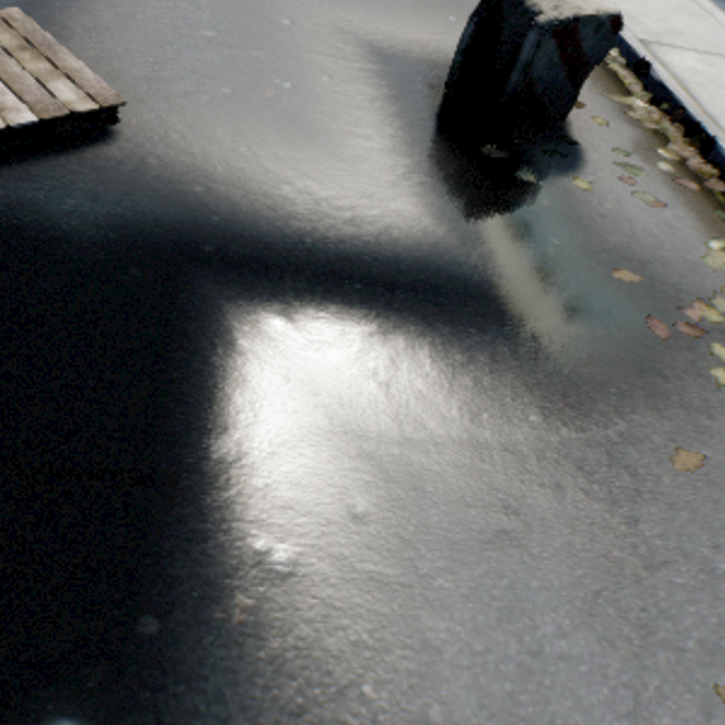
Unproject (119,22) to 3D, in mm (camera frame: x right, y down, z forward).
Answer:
(-1778, -2481, 5227)

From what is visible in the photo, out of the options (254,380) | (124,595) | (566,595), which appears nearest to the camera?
(124,595)

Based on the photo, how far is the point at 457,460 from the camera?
10.7ft

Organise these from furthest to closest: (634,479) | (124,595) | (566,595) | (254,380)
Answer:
1. (634,479)
2. (254,380)
3. (566,595)
4. (124,595)

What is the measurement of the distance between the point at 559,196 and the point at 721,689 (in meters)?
3.03

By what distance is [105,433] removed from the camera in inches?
113

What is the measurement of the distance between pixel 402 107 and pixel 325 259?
1.99 metres

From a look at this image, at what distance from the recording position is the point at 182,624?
2485mm

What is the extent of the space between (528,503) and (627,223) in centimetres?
251

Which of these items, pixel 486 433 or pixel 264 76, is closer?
pixel 486 433

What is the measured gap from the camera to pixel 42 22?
194 inches

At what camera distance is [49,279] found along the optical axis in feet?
10.9

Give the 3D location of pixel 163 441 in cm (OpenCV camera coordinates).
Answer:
(-76, 29, 291)

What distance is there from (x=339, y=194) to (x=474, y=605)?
95.4 inches

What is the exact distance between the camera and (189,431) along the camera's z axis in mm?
2979

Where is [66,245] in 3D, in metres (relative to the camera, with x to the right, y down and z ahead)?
(-1.41, -0.56, 3.49)

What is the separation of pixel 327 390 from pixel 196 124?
216 cm

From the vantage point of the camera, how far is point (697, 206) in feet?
17.8

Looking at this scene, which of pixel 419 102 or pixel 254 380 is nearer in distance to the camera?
pixel 254 380

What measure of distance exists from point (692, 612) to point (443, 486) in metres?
0.96

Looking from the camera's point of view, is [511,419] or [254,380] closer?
[254,380]

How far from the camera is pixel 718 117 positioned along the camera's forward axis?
6161 mm

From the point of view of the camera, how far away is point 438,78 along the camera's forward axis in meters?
5.89
